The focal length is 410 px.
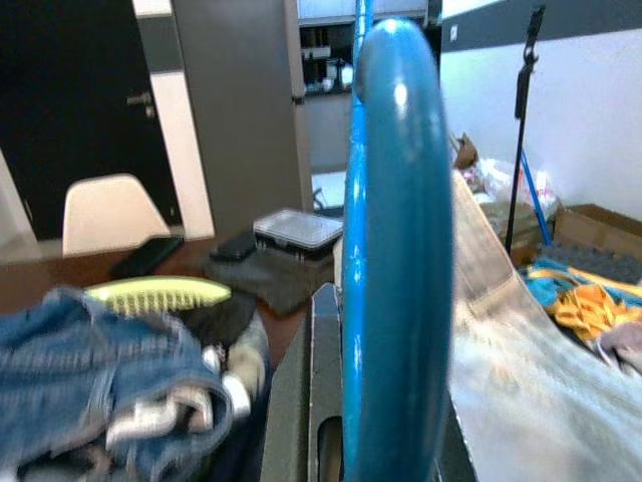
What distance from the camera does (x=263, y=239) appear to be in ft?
2.438

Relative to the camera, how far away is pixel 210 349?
33.4 centimetres

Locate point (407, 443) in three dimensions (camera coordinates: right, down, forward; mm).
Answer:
(9, 23, 45)

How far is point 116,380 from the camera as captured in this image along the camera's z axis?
0.258 metres

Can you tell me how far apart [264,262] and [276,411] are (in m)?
0.643

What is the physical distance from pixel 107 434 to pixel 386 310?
259 millimetres

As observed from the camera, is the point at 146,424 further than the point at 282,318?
No

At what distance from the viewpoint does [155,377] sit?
0.257m

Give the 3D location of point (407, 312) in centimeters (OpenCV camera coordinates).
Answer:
(0.9, 0.7, 4.2)

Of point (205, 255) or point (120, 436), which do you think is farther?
point (205, 255)

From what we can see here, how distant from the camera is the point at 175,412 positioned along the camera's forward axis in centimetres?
25.1

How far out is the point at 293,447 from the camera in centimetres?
6.2

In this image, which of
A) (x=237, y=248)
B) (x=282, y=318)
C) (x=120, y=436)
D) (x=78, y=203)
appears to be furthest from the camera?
(x=78, y=203)

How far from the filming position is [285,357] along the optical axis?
0.078 m

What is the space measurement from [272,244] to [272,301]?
16.7 cm

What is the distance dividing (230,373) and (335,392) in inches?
10.92

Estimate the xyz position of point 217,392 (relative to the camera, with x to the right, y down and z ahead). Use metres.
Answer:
(-0.070, 0.100, 0.268)

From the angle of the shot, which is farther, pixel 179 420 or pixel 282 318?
pixel 282 318

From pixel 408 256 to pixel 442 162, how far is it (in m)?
0.010

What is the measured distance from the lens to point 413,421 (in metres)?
0.045

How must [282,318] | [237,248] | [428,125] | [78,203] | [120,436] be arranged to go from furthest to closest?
[78,203] > [237,248] > [282,318] > [120,436] > [428,125]

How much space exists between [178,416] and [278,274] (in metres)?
0.409

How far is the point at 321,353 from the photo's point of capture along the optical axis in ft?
0.251
